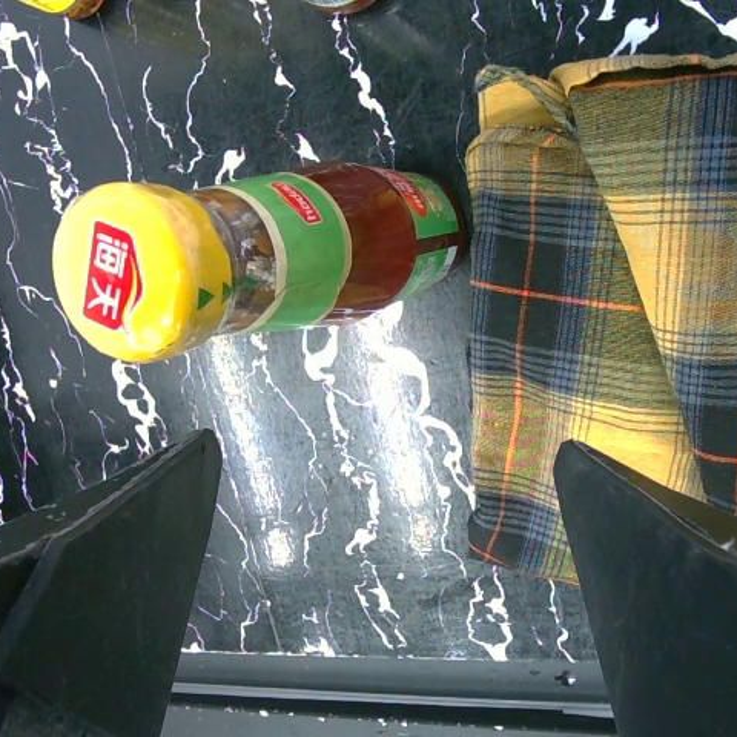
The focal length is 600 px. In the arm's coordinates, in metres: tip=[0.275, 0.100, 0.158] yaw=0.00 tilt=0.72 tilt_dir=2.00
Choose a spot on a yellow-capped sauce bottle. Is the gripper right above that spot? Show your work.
Yellow-capped sauce bottle: at (165, 269)
Where the gripper would land: (480, 359)
Error right in the picture ≈ -0.022 m
Error up in the picture ≈ 0.047 m
Picture right, in the arm's axes = (cos(yaw), sin(yaw)) = (cos(0.00), sin(0.00)) = (1.000, 0.000)
Picture up, in the arm's axes = (-sin(yaw), cos(yaw)) = (0.000, 1.000)
Move = error right · picture right + error up · picture up = -0.022 · (1.000, 0.000) + 0.047 · (0.000, 1.000) = (-0.022, 0.047) m
New position = tip + move = (0.275, 0.100) + (-0.022, 0.047) = (0.253, 0.147) m
Distance to move = √((-0.022)² + 0.047²) = 0.052 m
Lined up (within 0.02 m)? 0.052 ≥ 0.02, so no
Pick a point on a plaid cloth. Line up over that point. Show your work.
Plaid cloth: at (674, 275)
Where the gripper would land: (480, 359)
Error right in the picture ≈ 0.072 m
Error up in the picture ≈ 0.038 m
Picture right, in the arm's axes = (cos(yaw), sin(yaw)) = (cos(0.00), sin(0.00)) = (1.000, 0.000)
Picture up, in the arm's axes = (-sin(yaw), cos(yaw)) = (0.000, 1.000)
Move = error right · picture right + error up · picture up = 0.072 · (1.000, 0.000) + 0.038 · (0.000, 1.000) = (0.072, 0.038) m
New position = tip + move = (0.275, 0.100) + (0.072, 0.038) = (0.347, 0.138) m
Distance to move = √(0.072² + 0.038²) = 0.081 m
Lined up before moving (within 0.02 m)? 0.081 ≥ 0.02, so no
